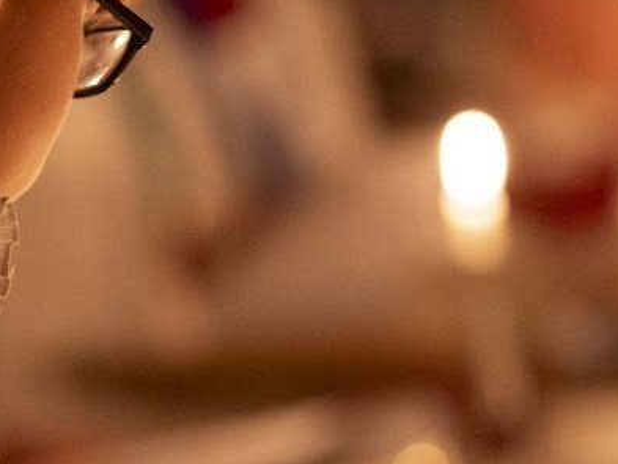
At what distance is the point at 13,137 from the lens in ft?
5.85

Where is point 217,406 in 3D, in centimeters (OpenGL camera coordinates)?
(-14, -27, -565)

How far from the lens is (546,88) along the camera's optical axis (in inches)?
236

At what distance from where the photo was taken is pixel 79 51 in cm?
185

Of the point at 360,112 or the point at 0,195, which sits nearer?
the point at 0,195

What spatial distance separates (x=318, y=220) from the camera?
5849 millimetres

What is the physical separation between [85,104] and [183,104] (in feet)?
0.82

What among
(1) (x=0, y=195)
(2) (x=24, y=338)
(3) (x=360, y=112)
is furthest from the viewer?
(3) (x=360, y=112)

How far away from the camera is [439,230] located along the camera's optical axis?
585cm

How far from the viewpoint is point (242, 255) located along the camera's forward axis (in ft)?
19.1

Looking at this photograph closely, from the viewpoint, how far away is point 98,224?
17.7ft

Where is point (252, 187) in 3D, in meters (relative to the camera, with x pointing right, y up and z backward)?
(-0.09, 0.07, -5.80)

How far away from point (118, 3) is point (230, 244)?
394 cm

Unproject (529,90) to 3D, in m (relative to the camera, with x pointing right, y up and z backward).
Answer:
(0.37, 0.24, -6.01)

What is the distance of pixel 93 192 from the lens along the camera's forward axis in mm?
5374

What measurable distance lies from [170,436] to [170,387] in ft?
0.51

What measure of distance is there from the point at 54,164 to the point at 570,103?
3.58 ft

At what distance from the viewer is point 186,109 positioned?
557cm

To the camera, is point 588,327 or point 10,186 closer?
point 10,186

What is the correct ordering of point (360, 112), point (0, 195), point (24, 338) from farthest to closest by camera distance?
point (360, 112), point (24, 338), point (0, 195)

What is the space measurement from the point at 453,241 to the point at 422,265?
0.89ft

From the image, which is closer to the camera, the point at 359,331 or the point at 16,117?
the point at 16,117

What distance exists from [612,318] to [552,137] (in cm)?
44
